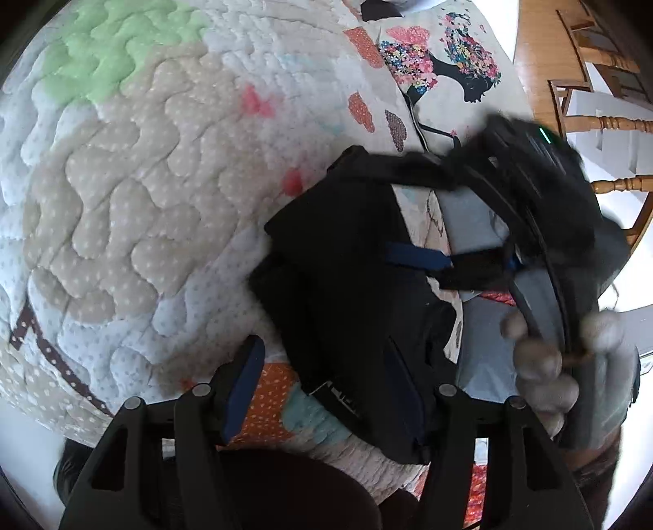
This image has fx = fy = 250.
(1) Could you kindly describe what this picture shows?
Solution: The picture shows a black gripper and a gloved hand holding a black device above a patterned quilt, with a black fabric item on the quilt and turned wooden furniture parts in the background.
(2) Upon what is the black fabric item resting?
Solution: The black fabric item is resting on a patterned quilt.
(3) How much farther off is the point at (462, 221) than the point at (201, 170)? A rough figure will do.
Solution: Approx. 17 inches
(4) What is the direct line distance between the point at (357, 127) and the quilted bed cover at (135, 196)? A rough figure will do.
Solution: Approx. 9 inches
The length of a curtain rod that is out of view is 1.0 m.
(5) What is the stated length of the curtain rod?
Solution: 1.0 m
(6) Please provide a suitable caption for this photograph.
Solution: A black gripper is positioned over a black fabric item on a colourful patchwork quilt.
